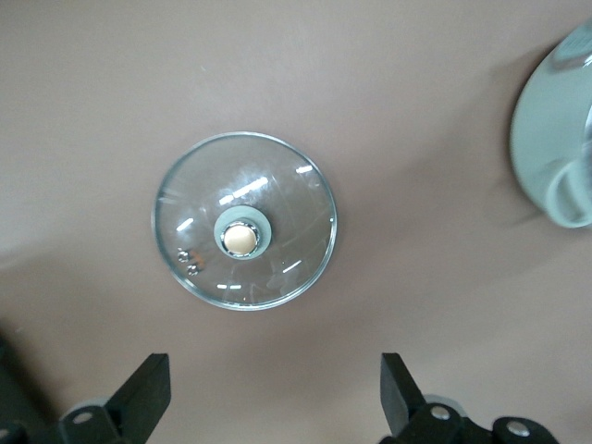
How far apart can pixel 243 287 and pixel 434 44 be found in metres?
0.393

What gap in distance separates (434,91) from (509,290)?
0.305 meters

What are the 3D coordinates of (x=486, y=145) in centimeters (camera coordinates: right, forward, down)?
(24.3, 46.2, -10.4)

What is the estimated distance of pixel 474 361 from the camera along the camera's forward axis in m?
0.544

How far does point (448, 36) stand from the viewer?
42.7cm

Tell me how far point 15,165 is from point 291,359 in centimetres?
44.9

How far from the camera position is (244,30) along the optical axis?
1.367ft

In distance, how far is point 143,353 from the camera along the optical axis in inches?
20.44

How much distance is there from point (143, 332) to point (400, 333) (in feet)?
1.224

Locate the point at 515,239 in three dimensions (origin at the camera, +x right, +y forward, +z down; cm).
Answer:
(30.3, 49.7, 1.8)

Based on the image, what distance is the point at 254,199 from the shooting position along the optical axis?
1.532ft

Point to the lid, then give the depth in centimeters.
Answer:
[244, 219], 43.9 centimeters

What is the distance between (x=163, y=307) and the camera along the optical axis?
0.502 metres

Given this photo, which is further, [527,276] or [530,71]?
[527,276]

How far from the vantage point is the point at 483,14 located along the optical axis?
1.386 feet

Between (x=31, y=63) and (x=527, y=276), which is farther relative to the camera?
(x=527, y=276)

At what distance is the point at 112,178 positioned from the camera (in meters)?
0.454

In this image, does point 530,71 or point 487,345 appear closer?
point 530,71
